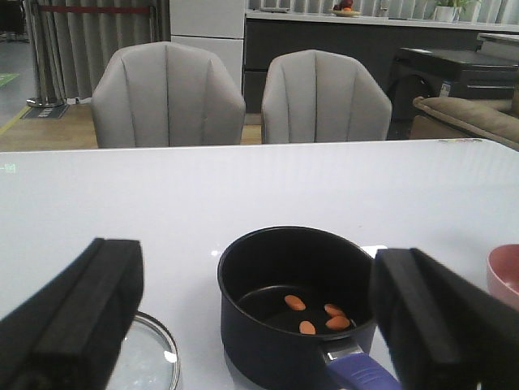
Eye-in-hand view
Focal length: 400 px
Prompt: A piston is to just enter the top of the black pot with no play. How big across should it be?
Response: 15.6 cm

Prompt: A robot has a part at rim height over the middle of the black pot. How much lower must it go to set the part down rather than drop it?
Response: 8.2 cm

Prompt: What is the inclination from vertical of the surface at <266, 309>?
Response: 86°

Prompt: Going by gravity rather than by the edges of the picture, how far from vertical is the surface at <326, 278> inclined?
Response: 3°

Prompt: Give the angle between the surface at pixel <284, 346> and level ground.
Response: 87°

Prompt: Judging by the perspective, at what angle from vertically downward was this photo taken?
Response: 62°

